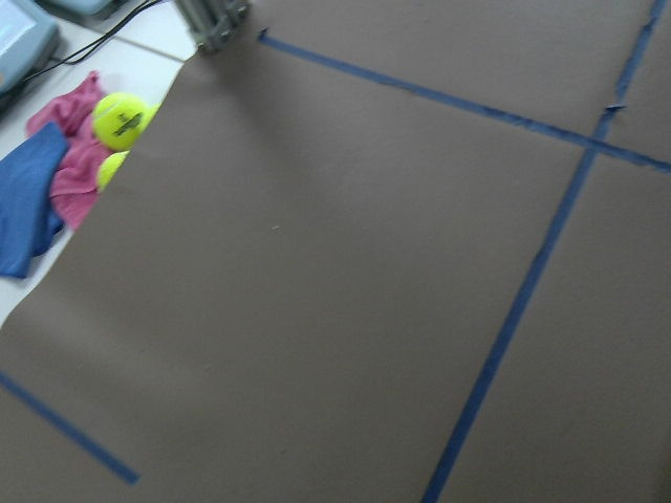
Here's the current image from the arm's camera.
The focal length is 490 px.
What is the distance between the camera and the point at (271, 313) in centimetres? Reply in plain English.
It's about 40.6 centimetres away.
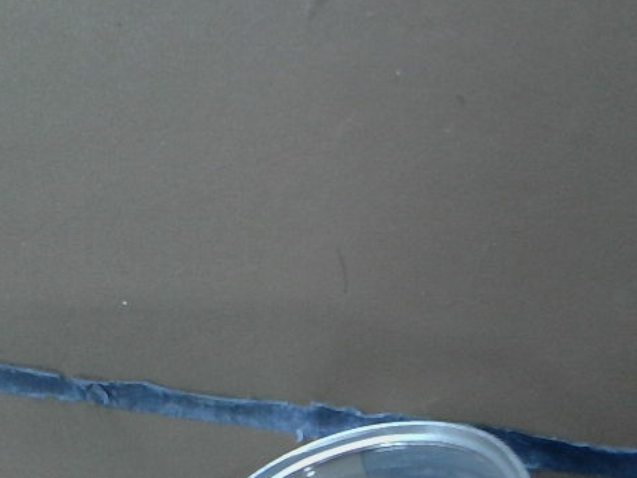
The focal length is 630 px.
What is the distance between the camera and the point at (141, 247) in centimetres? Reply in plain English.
It's about 16.9 centimetres away.
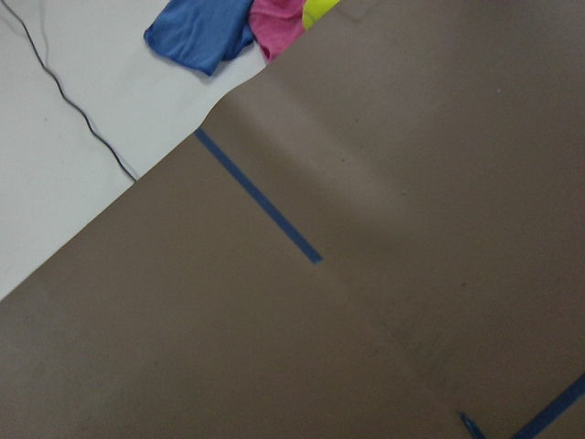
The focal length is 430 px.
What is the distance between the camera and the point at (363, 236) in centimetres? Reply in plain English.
It's about 38.5 centimetres away.
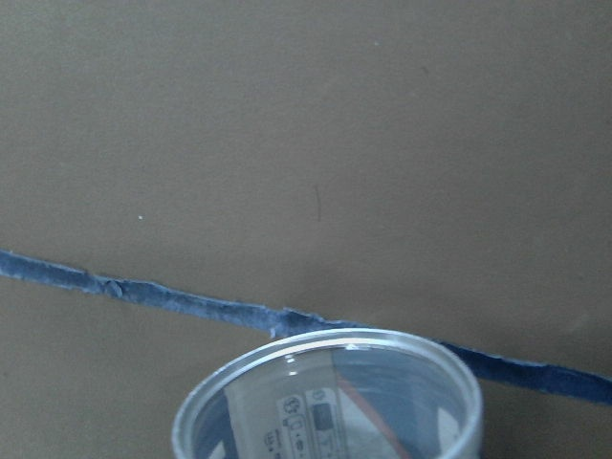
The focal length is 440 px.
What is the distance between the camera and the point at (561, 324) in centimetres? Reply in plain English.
It's about 14.1 centimetres away.
